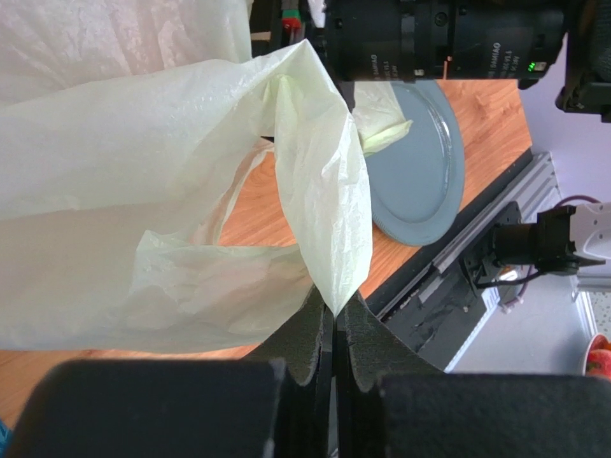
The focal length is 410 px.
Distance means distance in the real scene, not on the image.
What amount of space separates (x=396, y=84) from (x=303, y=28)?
12.40 inches

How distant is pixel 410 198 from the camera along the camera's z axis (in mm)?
488

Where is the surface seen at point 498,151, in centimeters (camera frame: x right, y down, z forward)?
(31.7, -12.9, 65.8)

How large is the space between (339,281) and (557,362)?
0.830 metres

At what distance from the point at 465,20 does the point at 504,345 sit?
570mm

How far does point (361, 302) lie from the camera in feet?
0.380

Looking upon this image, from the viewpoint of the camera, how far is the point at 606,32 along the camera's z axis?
0.545 ft

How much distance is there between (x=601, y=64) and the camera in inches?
6.69

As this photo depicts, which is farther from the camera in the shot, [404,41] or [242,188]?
[242,188]

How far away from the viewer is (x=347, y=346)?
3.37 inches

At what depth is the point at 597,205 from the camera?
0.464 m

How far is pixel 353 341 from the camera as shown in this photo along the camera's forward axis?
0.088 meters

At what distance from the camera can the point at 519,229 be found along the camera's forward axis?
0.574 metres

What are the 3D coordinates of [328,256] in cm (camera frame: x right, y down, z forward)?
(0.7, 0.8, 11.6)

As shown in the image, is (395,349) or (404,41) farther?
(404,41)

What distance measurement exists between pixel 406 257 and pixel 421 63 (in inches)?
12.43

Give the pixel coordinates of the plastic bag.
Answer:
(115, 191)
